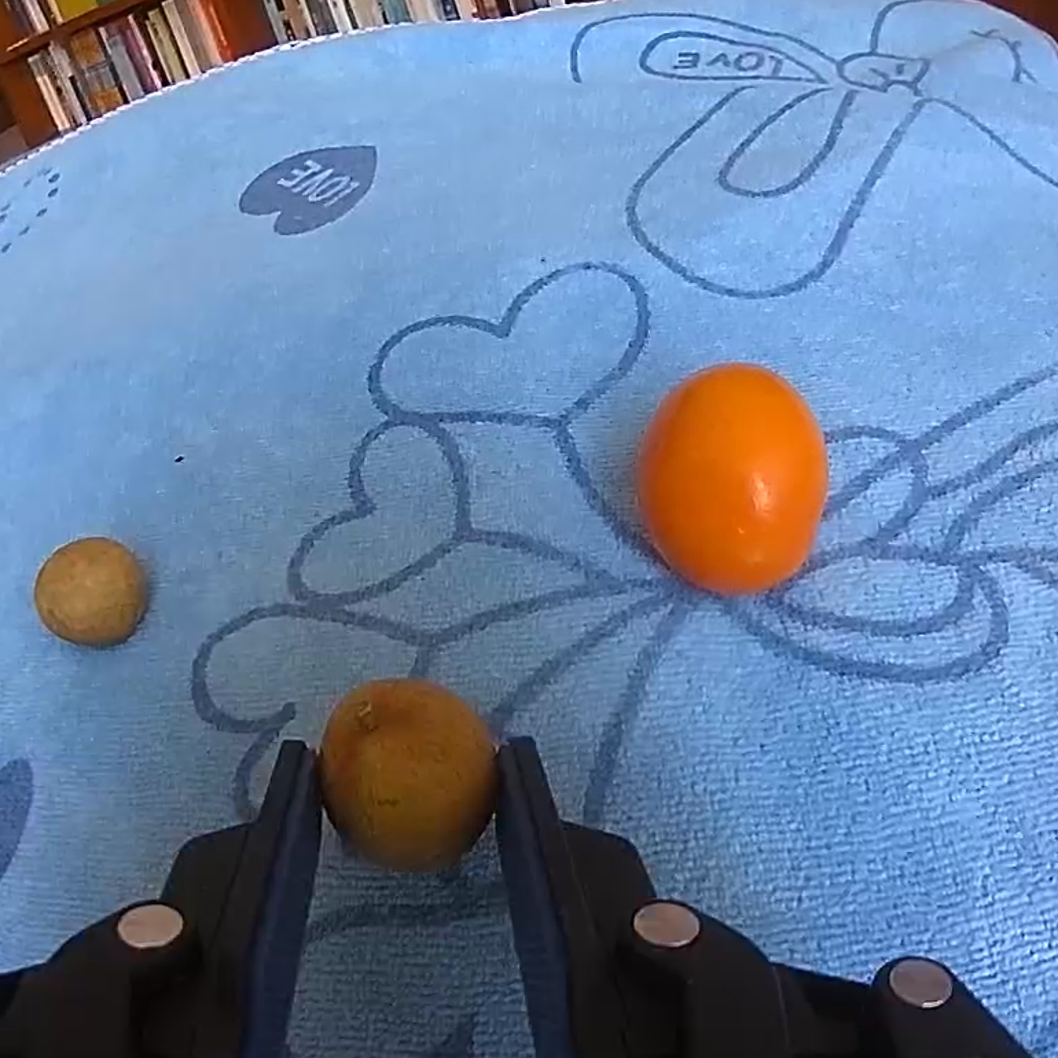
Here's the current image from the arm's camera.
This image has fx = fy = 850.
Query: Would taping a card over the right half of the image leave the small orange fruit near [731, 465] mostly uncovered?
Result: No.
Query: As a shutter curtain closes across the frame starting from the right, which is hidden last, the small orange fruit near [731, 465] or the brownish-yellow fruit near [411, 774]?
Result: The brownish-yellow fruit.
